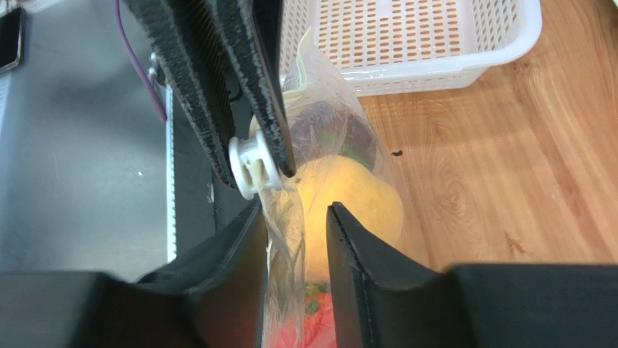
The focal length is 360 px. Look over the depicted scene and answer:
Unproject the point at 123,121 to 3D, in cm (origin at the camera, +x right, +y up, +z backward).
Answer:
(-27.9, 7.9, -52.4)

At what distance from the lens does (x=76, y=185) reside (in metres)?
0.511

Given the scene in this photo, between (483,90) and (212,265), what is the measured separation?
1.289 ft

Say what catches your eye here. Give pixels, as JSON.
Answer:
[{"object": "red berry", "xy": [318, 334]}, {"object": "yellow fruit", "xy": [359, 205]}]

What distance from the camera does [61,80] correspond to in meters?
0.595

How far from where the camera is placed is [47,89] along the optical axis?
1.959 feet

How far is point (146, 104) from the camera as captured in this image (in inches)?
20.52

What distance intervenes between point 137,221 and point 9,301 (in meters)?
0.474

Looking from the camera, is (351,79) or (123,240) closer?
(351,79)

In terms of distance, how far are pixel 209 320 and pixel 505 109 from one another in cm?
40.5

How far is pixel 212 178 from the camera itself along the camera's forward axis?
44.5 centimetres

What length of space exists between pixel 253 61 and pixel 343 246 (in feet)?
0.174

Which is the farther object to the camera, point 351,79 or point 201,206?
point 201,206

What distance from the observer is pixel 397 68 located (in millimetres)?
309

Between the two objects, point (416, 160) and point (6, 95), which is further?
point (6, 95)

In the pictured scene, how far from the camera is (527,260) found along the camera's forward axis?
333mm

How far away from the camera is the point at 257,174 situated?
0.307ft

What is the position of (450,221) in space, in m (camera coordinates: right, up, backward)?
(0.141, -0.047, -0.361)
